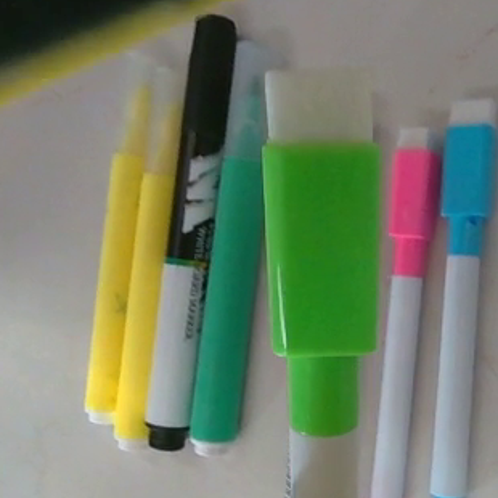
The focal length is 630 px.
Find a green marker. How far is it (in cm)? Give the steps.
Pixel: (228, 294)
Opposite edges: (212, 450), (261, 46)
Span in pixels = sqrt((261 - 212)**2 + (450 - 46)**2) = 407 px
True span ~ 13.3 cm
Depth = focal length * true span / span in pixels = 630 * 13.3 / 407 = 20.6 cm
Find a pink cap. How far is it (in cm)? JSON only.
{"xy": [410, 191], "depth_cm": 17.4}
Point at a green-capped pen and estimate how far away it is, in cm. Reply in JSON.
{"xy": [318, 489], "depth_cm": 8.1}
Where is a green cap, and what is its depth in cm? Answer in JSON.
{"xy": [320, 246], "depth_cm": 6.9}
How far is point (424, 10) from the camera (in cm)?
18.3
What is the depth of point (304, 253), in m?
0.07
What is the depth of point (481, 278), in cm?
17.7
